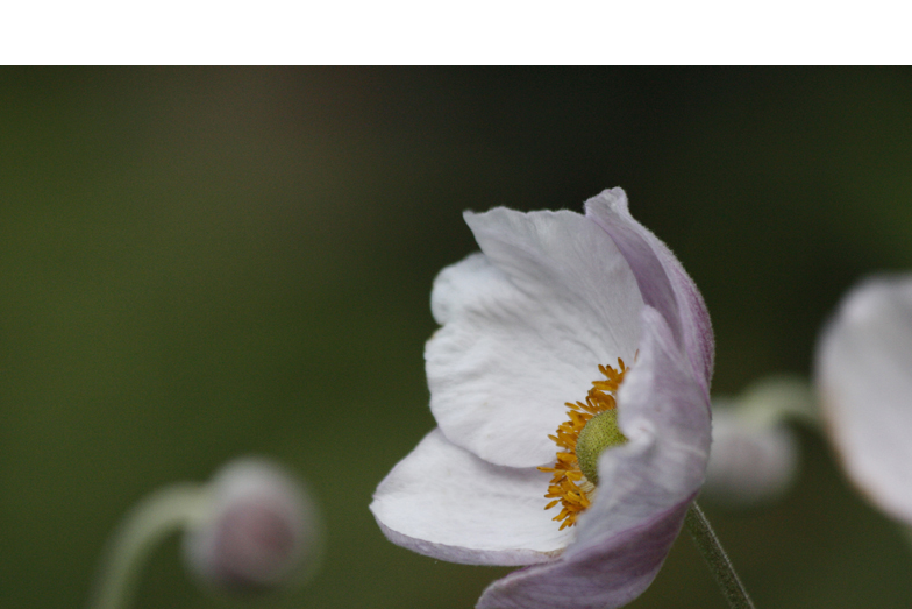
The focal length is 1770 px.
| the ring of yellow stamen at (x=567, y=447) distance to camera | 0.219 meters |
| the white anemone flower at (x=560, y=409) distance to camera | 0.223 meters |
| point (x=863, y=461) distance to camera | 0.275 meters |
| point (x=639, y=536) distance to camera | 0.191 meters |
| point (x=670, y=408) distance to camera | 0.192 meters |
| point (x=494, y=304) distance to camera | 0.222 meters |
